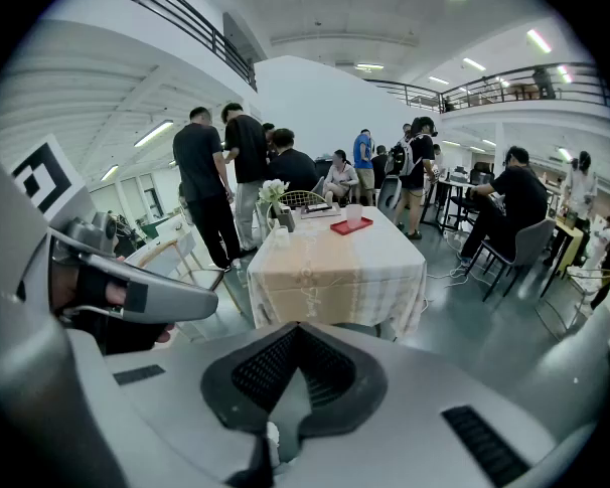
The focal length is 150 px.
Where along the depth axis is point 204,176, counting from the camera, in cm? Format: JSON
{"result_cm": 107.9}
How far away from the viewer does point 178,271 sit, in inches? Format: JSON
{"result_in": 55.0}
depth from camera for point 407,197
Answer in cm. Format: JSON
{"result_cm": 162.0}
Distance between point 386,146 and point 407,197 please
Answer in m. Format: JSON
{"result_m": 1.981}
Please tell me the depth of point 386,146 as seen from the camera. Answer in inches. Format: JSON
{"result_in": 107.9}
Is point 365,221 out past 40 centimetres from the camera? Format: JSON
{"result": true}
